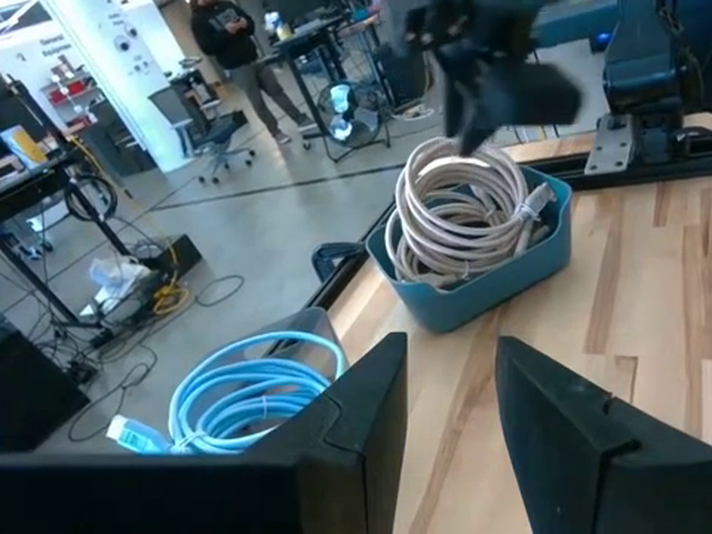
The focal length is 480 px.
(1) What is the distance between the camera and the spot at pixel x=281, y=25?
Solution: approx. 156.1 inches
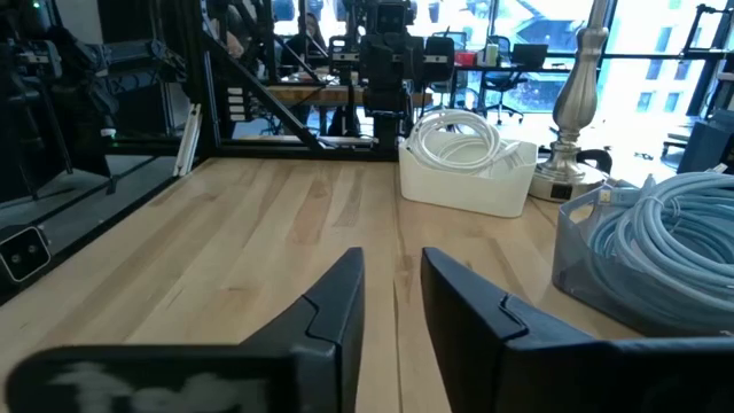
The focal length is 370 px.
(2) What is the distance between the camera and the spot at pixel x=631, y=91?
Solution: approx. 162.1 inches
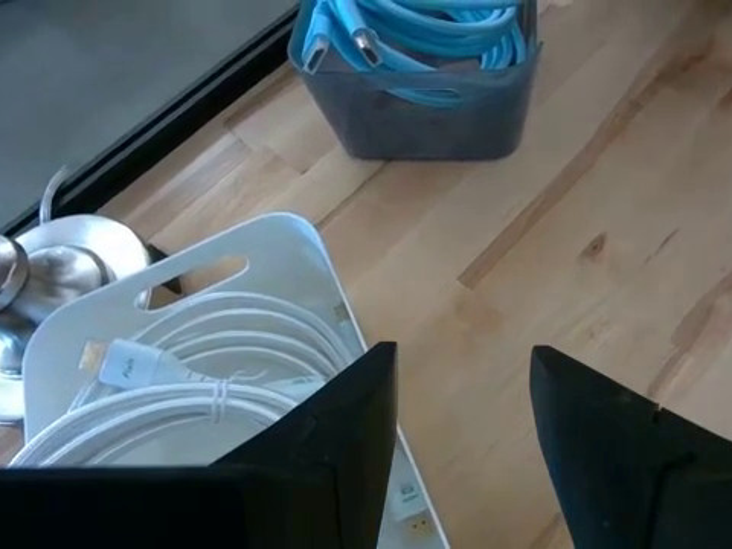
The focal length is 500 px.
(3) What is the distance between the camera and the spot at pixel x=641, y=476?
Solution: approx. 2.3 inches
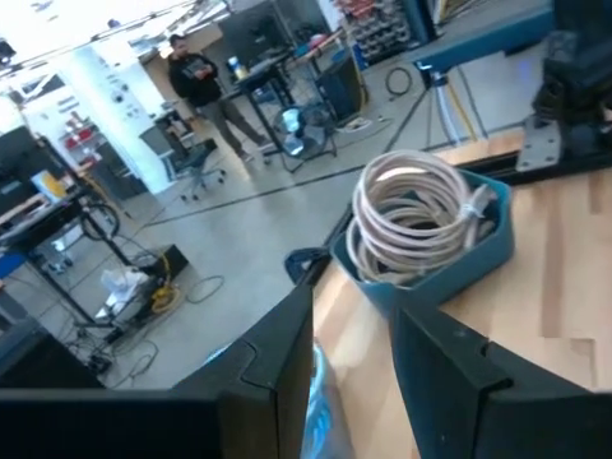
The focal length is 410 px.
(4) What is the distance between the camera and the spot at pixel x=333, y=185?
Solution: approx. 133.4 inches
